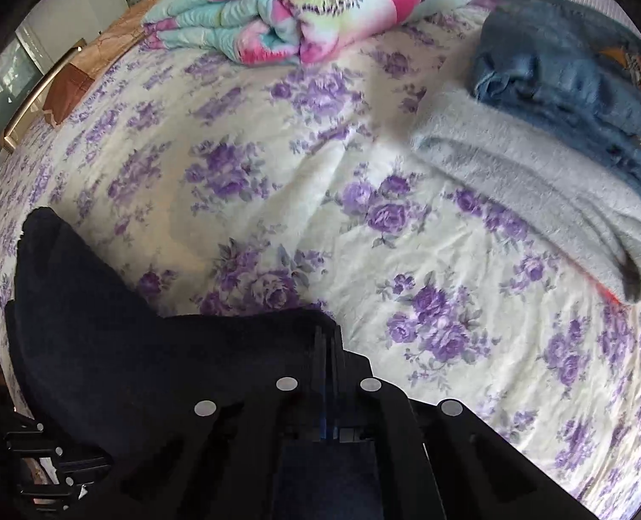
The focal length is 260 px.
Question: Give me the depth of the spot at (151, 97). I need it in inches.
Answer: That's 8.0 in.

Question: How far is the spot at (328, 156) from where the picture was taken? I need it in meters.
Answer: 0.158 m.

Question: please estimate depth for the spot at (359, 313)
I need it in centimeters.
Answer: 13.0 cm from the camera.

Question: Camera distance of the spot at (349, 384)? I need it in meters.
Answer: Around 0.081 m.

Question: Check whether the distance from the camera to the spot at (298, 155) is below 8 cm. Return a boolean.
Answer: false

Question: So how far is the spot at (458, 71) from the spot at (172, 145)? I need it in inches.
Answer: Estimated: 8.2 in.

